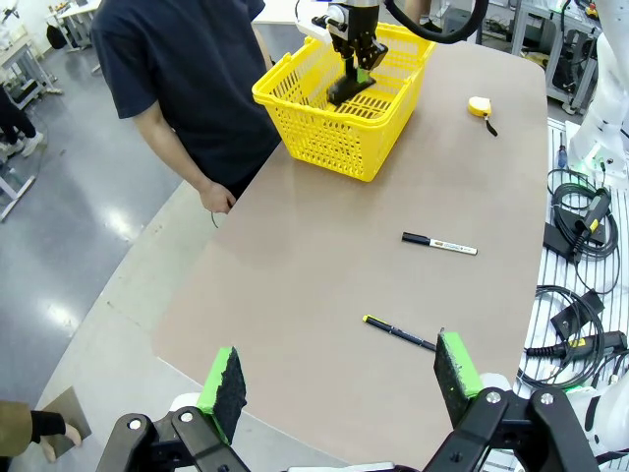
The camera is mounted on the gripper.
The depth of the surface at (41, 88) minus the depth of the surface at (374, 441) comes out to 272.5 cm.
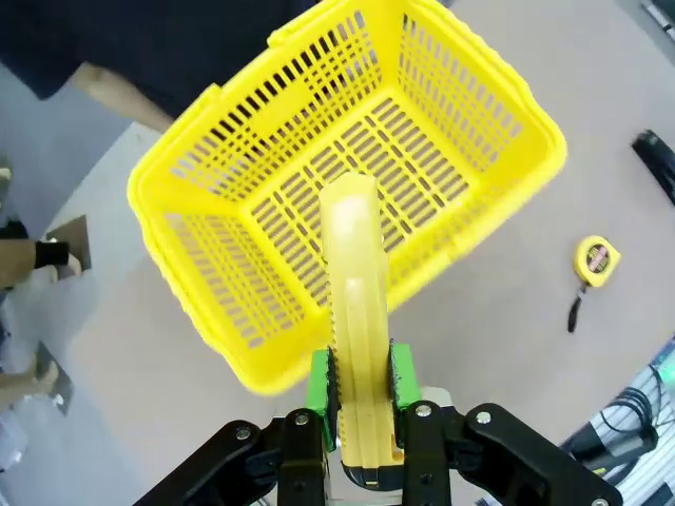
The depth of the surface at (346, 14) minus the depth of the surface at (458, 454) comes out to 22.6 cm.
